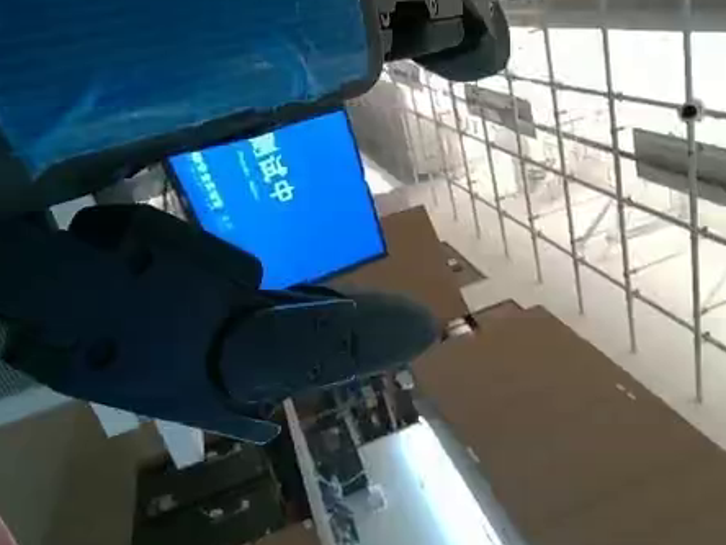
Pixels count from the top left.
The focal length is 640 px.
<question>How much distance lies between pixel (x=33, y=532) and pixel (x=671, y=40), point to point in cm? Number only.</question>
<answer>339</answer>
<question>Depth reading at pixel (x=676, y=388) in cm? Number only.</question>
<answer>319</answer>
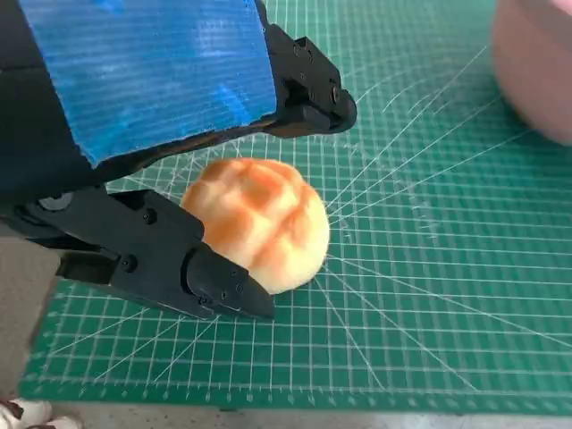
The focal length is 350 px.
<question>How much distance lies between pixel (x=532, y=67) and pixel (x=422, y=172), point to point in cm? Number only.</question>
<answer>8</answer>
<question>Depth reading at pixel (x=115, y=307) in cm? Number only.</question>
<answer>18</answer>
